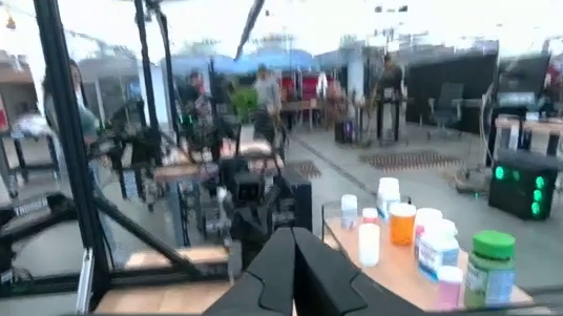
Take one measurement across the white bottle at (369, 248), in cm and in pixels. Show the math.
Actual span ≈ 6.9 cm
Endpoints: (369, 224), (369, 266)
Apparent span = 266 − 224 = 42 px
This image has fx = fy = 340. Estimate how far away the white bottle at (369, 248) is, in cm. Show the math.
Distance from the camera = focal length × actual span / apparent span = 340 × 6.9 / 42 = 55.9 cm
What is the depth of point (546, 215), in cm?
306.1
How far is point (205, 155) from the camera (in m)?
2.309
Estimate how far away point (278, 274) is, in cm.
7.2
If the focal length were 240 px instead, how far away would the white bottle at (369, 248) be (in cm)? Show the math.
Distance from the camera = focal length × actual span / apparent span = 240 × 6.9 / 42 = 39.4 cm
